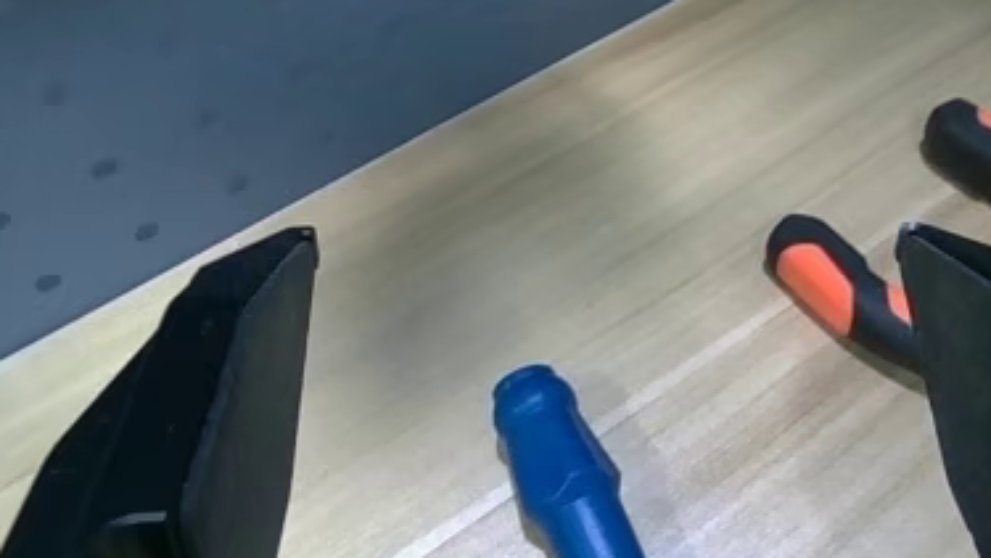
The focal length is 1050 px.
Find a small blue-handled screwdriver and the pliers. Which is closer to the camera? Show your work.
Small blue-handled screwdriver: pixel (566, 477), depth ≈ 21.7 cm
Pliers: pixel (971, 146), depth ≈ 27.4 cm
Compare the depths: 21.7 < 27.4
Closer: small blue-handled screwdriver
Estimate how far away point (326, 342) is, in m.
0.257
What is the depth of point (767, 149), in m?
0.287
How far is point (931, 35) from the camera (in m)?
0.311
